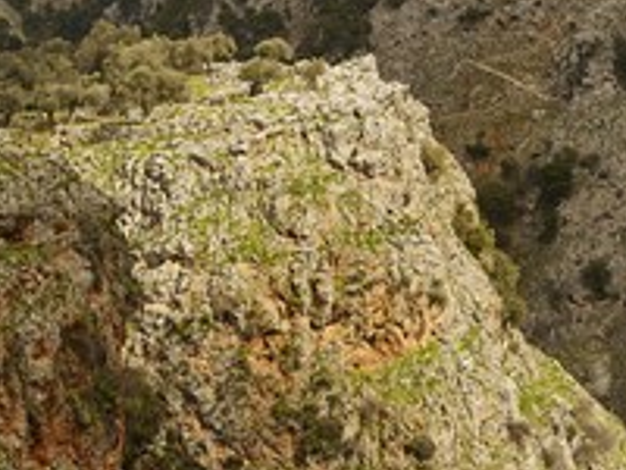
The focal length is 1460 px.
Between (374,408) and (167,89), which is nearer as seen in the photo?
(374,408)

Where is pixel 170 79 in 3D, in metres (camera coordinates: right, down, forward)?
(-6.24, -6.79, 63.91)

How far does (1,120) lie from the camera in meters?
61.4

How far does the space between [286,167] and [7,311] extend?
19.1 metres

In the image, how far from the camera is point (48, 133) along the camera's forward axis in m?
57.8

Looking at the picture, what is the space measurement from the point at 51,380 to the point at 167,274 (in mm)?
12550

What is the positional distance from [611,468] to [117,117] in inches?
1085

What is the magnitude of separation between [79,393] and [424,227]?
2186cm

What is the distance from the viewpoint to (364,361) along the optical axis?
54.7 m

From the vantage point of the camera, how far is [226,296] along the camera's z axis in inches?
2051

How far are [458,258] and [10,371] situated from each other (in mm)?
30013

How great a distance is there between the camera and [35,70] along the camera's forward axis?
7114cm

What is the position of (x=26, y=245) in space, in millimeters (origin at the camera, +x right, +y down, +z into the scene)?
(-8050, 304, 41113)

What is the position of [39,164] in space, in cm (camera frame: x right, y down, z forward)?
(-832, -214, 4440)

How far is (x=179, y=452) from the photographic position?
50.6 metres

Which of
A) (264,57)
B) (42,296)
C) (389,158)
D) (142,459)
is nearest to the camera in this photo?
(42,296)

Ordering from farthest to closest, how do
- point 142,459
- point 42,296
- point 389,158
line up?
point 389,158
point 142,459
point 42,296

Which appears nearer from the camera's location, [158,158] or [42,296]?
[42,296]

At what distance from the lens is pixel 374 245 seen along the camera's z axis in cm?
5590

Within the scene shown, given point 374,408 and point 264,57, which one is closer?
point 374,408

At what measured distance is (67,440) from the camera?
40840 mm

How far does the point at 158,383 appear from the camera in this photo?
50.9 meters

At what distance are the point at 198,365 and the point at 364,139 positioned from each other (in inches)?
510
